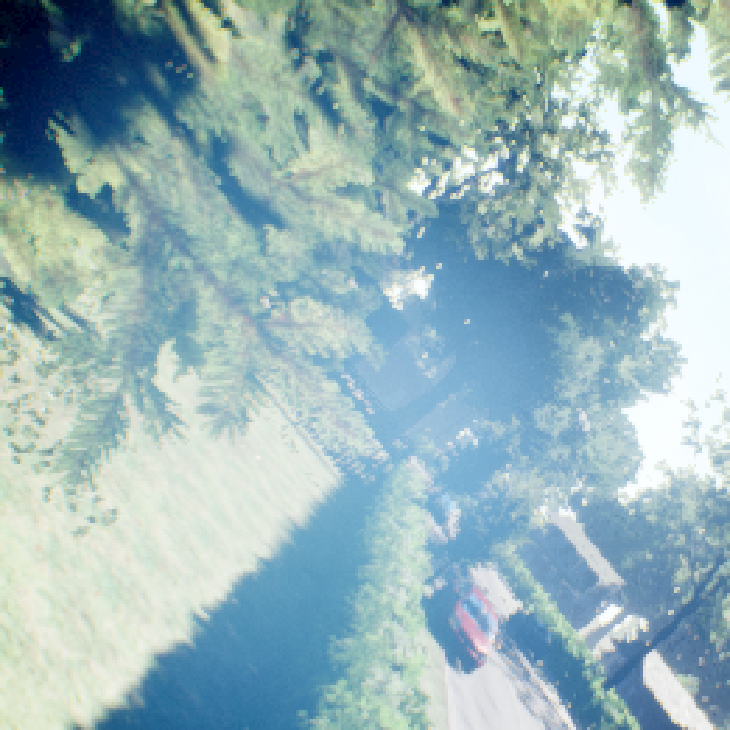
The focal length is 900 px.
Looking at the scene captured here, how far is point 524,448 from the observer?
7807 cm

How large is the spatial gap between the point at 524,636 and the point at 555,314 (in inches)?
1121

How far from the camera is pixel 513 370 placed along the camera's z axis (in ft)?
232

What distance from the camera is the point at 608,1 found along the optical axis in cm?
483

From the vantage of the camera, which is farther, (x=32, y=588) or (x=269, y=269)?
(x=32, y=588)

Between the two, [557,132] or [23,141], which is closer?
[23,141]

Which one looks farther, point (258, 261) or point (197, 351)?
point (197, 351)

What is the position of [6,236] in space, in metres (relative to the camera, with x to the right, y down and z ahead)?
(-1.66, -0.61, 4.91)

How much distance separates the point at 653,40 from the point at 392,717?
6.13 metres

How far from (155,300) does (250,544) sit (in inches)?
464

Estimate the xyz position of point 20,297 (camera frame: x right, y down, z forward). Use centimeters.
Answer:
(-489, -94, 1496)

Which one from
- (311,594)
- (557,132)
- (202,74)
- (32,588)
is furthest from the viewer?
(557,132)

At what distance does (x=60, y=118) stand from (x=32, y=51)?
36cm

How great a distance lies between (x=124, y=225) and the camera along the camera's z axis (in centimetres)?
647

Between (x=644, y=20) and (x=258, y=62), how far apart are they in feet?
7.18

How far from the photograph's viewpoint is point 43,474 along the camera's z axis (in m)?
10.8

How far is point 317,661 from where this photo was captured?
32.4ft

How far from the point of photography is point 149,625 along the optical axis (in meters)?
10.2

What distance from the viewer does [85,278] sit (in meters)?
4.68

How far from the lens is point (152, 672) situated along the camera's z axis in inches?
373

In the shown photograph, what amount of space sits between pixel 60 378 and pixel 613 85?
10.5 m

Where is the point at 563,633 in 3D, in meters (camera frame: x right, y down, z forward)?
(13.60, 18.32, 58.53)

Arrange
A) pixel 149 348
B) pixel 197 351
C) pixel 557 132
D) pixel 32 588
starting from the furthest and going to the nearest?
pixel 557 132 > pixel 32 588 > pixel 197 351 > pixel 149 348
